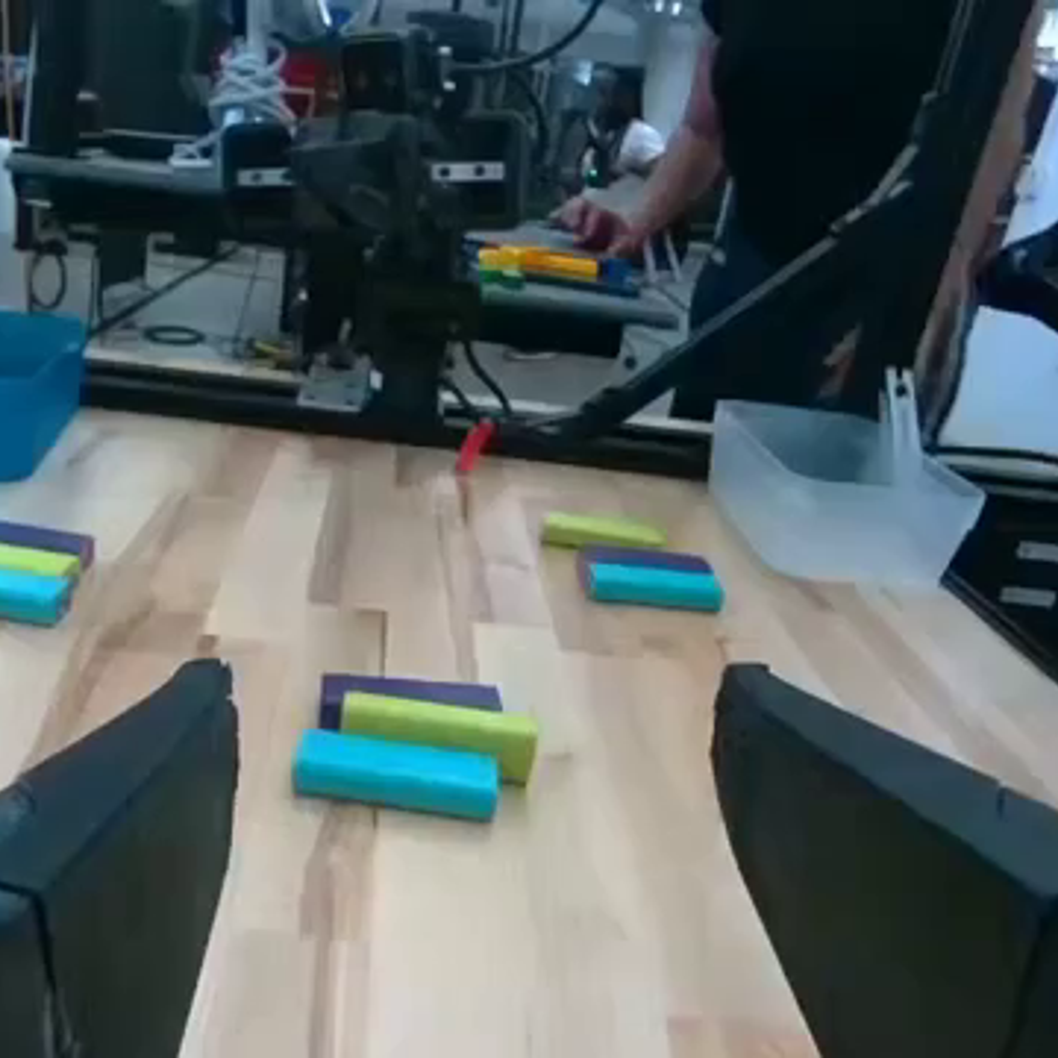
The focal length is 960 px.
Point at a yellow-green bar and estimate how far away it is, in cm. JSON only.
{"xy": [571, 530], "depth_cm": 59.5}
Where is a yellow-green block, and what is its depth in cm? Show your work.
Position in the image: (389, 718)
Opposite edges: (346, 705), (537, 753)
Size in the image = √((537 − 346)² + (753 − 705)²) = 197 px
Physical size ≈ 7.6 cm
Distance from the camera = focal length × physical size ÷ size in the image = 960 × 7.6 ÷ 197 = 37.0 cm
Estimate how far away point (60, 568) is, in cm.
46.3
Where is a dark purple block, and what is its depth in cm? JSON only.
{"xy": [474, 695], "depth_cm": 39.8}
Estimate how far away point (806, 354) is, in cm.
75.2
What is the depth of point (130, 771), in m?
0.077
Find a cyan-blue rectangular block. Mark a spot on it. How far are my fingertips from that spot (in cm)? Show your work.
Where the fingertips would meet: pixel (481, 705), depth ≈ 11.0 cm
Cyan-blue rectangular block: pixel (348, 765), depth ≈ 34.9 cm
Ahead = object depth − fingertip depth = 34.9 − 11.0 = 23.9 cm
Right of the fingertips ≈ -2.7 cm
Down from the fingertips ≈ 6.4 cm
Straight-line distance = √(ahead² + right² + down²) = √(23.9² + (-2.7)² + 6.4²) = 24.9 cm
